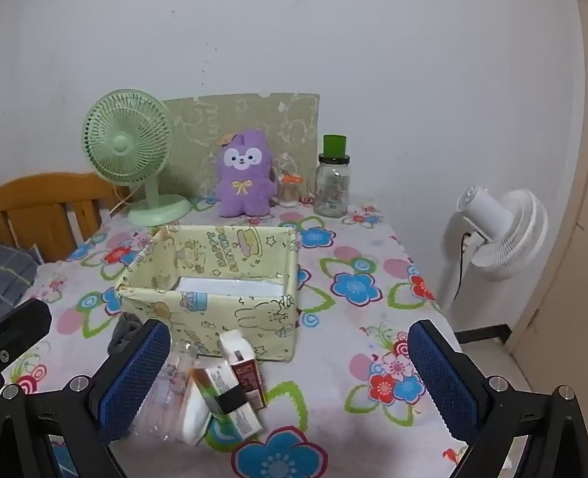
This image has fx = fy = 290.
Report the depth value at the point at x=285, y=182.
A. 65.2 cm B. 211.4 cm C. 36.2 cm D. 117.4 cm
A.
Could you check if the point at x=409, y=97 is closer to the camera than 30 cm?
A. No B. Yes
A.
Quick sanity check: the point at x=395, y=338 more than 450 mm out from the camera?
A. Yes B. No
B.
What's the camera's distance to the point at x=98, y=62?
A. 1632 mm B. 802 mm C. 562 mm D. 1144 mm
C.
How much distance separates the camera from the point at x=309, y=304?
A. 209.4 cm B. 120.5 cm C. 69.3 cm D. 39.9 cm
D.
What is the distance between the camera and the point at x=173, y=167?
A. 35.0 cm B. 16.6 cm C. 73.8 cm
C.
